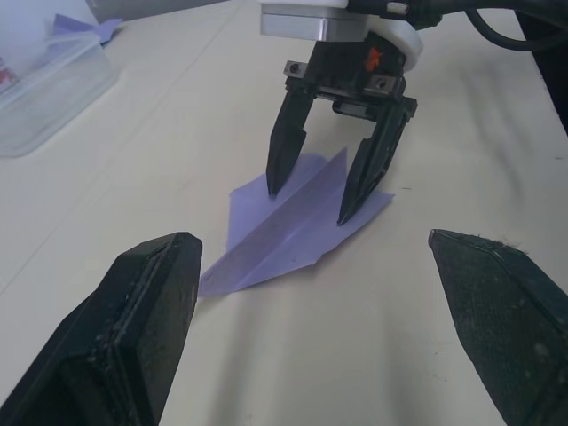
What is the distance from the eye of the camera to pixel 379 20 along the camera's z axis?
170 millimetres

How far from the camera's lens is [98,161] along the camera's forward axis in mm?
365

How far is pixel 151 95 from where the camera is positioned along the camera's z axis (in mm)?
451

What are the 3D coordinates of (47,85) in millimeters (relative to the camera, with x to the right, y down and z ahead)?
(-282, -151, 411)

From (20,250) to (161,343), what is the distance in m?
0.30

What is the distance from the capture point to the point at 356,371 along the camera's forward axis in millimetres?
164

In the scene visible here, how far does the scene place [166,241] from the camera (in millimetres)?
83

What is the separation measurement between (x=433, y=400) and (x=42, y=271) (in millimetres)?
281

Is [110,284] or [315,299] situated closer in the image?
[110,284]

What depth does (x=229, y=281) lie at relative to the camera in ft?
0.70

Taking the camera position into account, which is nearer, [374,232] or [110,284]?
[110,284]

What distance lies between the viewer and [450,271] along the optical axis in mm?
90

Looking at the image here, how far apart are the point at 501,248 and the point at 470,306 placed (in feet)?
0.05

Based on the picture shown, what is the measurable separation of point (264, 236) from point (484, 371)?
160 mm

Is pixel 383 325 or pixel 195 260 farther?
pixel 383 325

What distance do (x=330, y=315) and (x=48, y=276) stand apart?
217 mm

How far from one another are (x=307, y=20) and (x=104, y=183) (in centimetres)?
26.4

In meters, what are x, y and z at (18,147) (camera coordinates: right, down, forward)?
(-0.316, -0.077, 0.409)

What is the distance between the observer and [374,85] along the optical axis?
187mm

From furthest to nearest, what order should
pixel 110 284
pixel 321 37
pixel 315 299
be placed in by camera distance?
pixel 315 299
pixel 321 37
pixel 110 284

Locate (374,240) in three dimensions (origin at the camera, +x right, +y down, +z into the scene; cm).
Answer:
(5.4, 1.7, 20.9)

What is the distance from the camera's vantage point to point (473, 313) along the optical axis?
0.260 ft

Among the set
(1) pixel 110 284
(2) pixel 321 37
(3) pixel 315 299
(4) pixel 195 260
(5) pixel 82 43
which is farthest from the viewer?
(5) pixel 82 43
